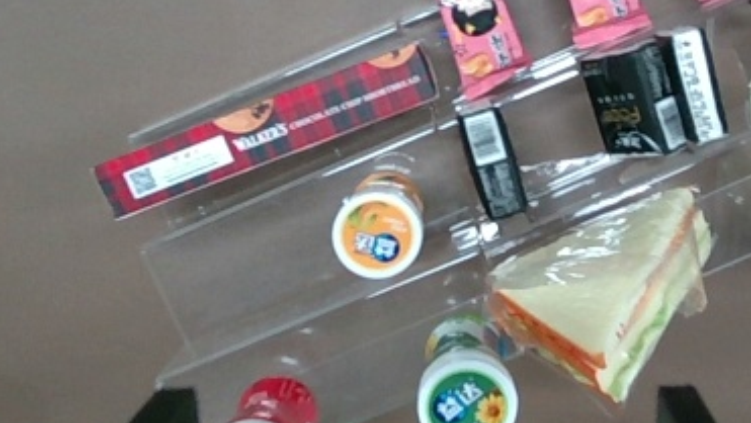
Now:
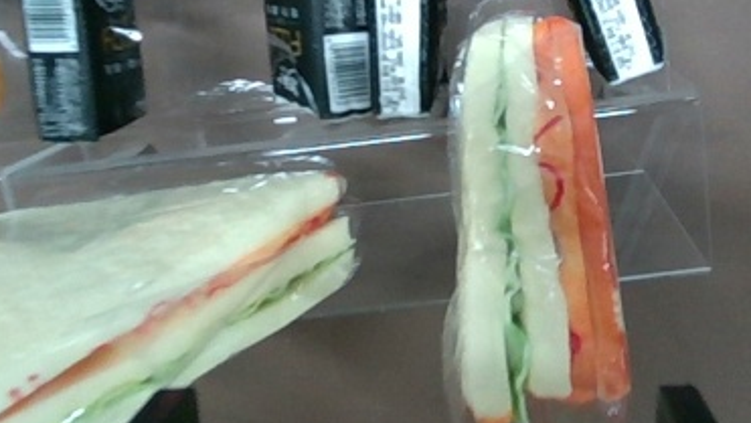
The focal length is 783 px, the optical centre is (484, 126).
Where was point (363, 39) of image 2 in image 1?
[672, 100]
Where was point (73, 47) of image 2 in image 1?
[503, 155]
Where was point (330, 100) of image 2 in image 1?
[667, 142]
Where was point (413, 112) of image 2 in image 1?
[719, 135]
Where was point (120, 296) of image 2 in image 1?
[633, 275]
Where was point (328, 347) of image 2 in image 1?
hidden
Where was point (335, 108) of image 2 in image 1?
[670, 146]
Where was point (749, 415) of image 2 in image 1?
out of view
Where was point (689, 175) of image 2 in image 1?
out of view
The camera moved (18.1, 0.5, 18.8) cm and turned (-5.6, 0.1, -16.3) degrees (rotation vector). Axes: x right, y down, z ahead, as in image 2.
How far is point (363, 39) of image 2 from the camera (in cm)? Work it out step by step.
Same point in image 1: (672, 100)
Lens distortion: small
Corrected for the turn = (672, 100) rotated by (5.6, -0.1, 16.3) degrees = (682, 78)
Disparity in x = 682 − 363 = 319 px
Pixels from centre = 682 − 484 = 198 px
Depth = (focal length × move right − pixels from centre × move ahead) / disparity = (783 × 18.1 − 198 × 18.8) / 319 = (14172.3 − 3722.4) / 319 = 10449.9 / 319 = 32.8 cm
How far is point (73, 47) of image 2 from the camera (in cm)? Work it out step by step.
Same point in image 1: (503, 155)
Lens distortion: small
Corrected for the turn = (503, 155) rotated by (5.6, -0.1, 16.3) degrees = (504, 83)
Disparity in x = 504 − 73 = 431 px
Pixels from centre = 504 − 484 = 20 px
Depth = (focal length × move right − pixels from centre × move ahead) / disparity = (783 × 18.1 − 20 × 18.8) / 431 = (14172.3 − 376) / 431 = 13796.3 / 431 = 32.0 cm
